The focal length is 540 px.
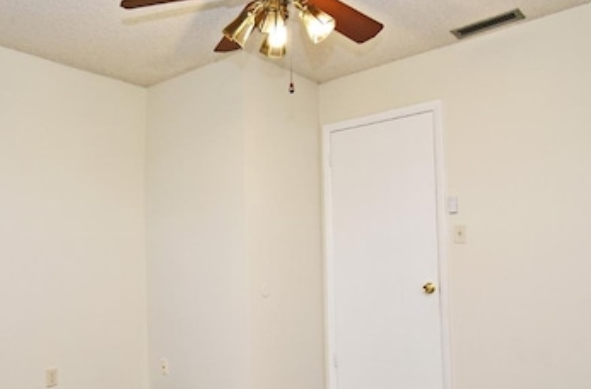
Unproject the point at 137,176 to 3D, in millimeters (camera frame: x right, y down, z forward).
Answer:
(-1189, -131, 3980)

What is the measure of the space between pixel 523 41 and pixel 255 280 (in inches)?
81.9

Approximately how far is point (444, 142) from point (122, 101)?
7.38 ft

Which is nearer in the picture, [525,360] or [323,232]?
[525,360]

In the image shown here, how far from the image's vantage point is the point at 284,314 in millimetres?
3664

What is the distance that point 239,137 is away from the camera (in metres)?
3.51

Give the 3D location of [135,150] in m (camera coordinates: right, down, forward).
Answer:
(-1.20, -0.32, 3.99)

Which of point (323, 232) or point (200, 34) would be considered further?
point (323, 232)

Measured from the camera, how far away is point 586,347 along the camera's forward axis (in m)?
3.01

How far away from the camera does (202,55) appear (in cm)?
352

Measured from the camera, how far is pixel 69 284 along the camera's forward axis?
343 centimetres

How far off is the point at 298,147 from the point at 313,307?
1162 millimetres

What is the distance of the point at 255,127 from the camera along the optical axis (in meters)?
3.57

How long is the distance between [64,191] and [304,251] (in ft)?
5.61

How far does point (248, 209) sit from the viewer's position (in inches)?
136

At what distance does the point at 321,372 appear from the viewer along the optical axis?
3943mm

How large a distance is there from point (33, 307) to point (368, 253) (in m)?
2.26

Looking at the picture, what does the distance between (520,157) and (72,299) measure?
9.49ft

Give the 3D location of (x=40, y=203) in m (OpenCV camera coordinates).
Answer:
(-1.64, 0.06, 3.32)

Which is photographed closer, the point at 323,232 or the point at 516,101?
the point at 516,101

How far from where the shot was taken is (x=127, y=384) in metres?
3.72
